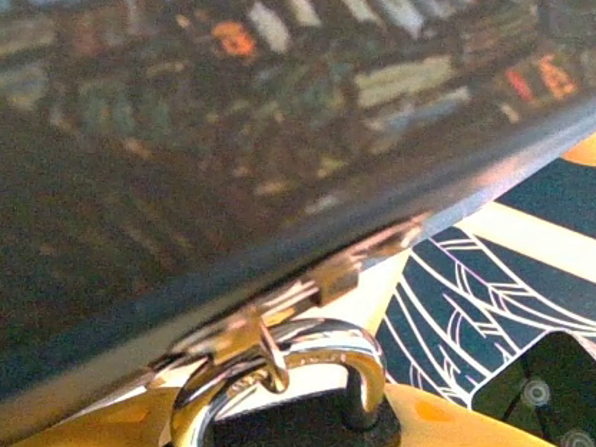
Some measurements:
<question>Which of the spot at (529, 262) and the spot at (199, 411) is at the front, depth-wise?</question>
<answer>The spot at (199, 411)</answer>
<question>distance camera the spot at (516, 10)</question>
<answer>6.9 centimeters</answer>
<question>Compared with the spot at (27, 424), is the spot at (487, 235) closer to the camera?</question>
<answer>No</answer>
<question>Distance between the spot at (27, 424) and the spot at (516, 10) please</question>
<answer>7.4 centimeters</answer>
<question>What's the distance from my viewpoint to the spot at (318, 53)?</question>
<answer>6.0 centimeters</answer>
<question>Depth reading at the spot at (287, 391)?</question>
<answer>7.4 centimeters</answer>
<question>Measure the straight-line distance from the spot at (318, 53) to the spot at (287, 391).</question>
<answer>4.2 centimeters</answer>
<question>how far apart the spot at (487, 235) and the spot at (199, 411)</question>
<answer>62.4 centimeters</answer>
